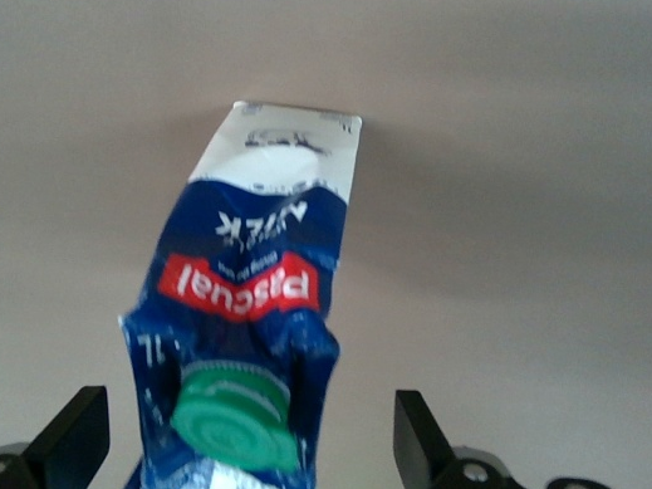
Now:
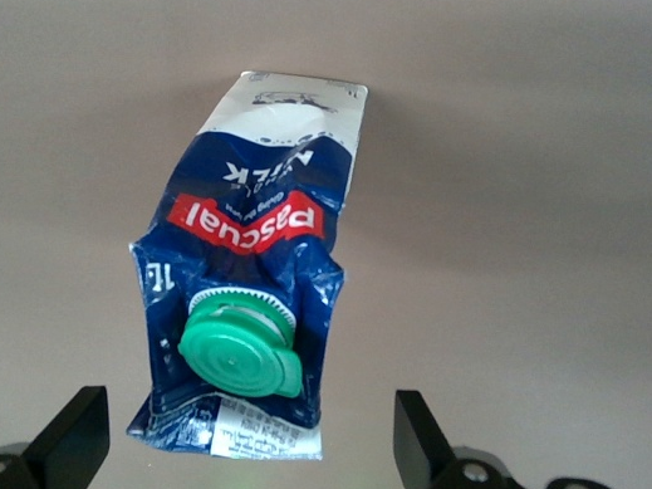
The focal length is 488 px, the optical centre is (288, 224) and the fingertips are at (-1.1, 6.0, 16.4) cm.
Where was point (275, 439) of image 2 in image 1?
out of view
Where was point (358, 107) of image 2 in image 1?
[352, 144]
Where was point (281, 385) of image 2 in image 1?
[276, 461]
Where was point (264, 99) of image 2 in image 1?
[257, 140]
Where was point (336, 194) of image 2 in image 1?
[330, 251]
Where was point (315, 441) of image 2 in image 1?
out of view
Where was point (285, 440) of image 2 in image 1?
out of view
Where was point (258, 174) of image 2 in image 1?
[251, 225]
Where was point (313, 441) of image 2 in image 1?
out of view
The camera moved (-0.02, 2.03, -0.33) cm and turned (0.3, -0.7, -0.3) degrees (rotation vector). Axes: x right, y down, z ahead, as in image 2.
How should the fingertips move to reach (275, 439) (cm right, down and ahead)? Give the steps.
Match in image 1: out of view, so can't triangulate
Depth ~ 15.1 cm
Right of the camera = (x - centre x) * depth / focal length = (275 - 288) * 15.1 / 488 = -0.4 cm
Down from the camera = (y - centre y) * depth / focal length = (439 - 224) * 15.1 / 488 = 6.7 cm
From the fingertips = (right, down, depth) - fingertips = (-0.4, 6.7, 15.1) - (-1.1, 6.0, 16.4) = (0.7, 0.7, -1.3) cm
Between the fingers? yes
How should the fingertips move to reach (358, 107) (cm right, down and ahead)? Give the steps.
Match in image 1: (352, 144)
Lens distortion: small
Without the rotation = (352, 144) rotated by (-0.3, 0.7, 0.3) degrees = (358, 147)
Shift in y = 147 - 107 = 40 px
Pixels from centre = 147 - 224 = -77 px
Depth = (focal length * move down - pixels from centre * move ahead) / shift = (488 * 2.03 - (-77) * (-0.33)) / 40 = (990.64 - 25.41) / 40 = 965.23 / 40 = 24.1 cm
Right of the camera = (x - centre x) * depth / focal length = (358 - 288) * 24.1 / 488 = 3.5 cm
Down from the camera = (y - centre y) * depth / focal length = (107 - 224) * 24.1 / 488 = -5.8 cm
From the fingertips = (right, down, depth) - fingertips = (3.5, -5.8, 24.1) - (-1.1, 6.0, 16.4) = (4.6, -11.8, 7.7) cm
Between the fingers? no
